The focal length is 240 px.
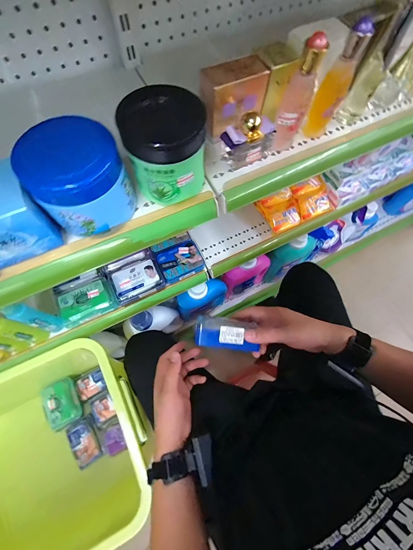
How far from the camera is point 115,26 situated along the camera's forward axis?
0.393 meters

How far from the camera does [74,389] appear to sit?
69.6cm

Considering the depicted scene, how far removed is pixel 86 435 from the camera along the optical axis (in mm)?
673

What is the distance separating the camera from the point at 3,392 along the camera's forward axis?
2.602ft

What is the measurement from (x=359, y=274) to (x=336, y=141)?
5.142 feet

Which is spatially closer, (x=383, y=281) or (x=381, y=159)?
(x=381, y=159)

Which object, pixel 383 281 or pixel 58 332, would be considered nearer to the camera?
pixel 58 332

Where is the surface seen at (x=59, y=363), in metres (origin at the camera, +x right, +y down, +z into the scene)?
(-0.440, 0.265, 0.719)

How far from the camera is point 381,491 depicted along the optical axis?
0.743 feet

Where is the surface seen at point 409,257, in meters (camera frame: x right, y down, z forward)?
(1.250, -0.109, 1.479)

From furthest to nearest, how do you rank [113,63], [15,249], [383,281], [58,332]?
[383,281], [58,332], [113,63], [15,249]

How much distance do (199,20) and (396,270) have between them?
5.745ft

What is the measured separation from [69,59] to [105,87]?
0.231ft

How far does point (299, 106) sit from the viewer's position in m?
0.310

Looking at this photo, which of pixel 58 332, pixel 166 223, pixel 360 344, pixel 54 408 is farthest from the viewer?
pixel 54 408

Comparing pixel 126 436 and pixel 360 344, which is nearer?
pixel 360 344

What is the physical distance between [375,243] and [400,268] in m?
0.297

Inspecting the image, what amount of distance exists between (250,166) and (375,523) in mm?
417

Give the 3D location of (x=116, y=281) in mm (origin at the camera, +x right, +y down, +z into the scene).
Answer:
(-203, 14, 540)

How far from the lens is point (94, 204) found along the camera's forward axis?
0.261 meters

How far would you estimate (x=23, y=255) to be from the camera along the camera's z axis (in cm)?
27.6

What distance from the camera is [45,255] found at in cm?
29.1

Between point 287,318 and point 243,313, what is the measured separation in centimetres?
8.0
